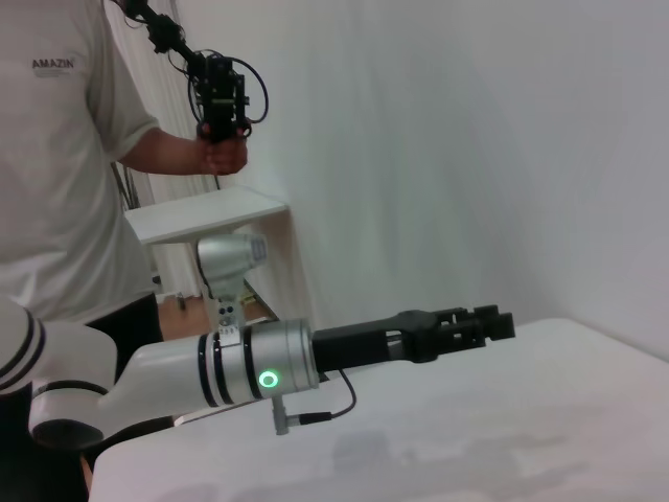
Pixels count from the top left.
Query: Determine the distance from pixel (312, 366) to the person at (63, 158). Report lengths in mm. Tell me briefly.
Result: The estimated distance from the person at (63, 158) to pixel (312, 366) is 692 mm.
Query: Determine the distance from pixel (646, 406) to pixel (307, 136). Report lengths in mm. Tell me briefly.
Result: The estimated distance from pixel (307, 136) to pixel (646, 406) is 1168 mm.
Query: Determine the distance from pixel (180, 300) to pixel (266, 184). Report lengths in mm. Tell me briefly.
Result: The estimated distance from pixel (266, 184) to pixel (180, 300) is 1524 mm.
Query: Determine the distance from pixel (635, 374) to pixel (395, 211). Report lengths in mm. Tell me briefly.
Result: The estimated distance from pixel (395, 211) to pixel (635, 374) is 629 mm.
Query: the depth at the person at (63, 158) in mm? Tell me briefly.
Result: The camera is separated from the person at (63, 158) by 980 mm.
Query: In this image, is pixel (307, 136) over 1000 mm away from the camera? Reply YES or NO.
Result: YES.
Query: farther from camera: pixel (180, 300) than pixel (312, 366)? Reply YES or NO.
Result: YES.
